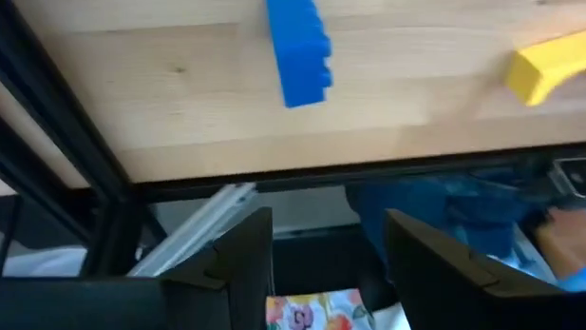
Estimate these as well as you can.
Q1. is the spot at column 287, row 40 closer than 300 millimeters to the camera
Answer yes or no.
A1. Yes

Q2. the depth at the blue block at pixel column 298, row 47 (mm)? Reply in plain English.
A2. Looks like 129 millimeters.

Q3. in the picture how much farther away the spot at column 174, row 209 is than the yellow arch at pixel column 545, row 65
[mm] Reply in plain English.
A3. It's 105 millimeters deeper.

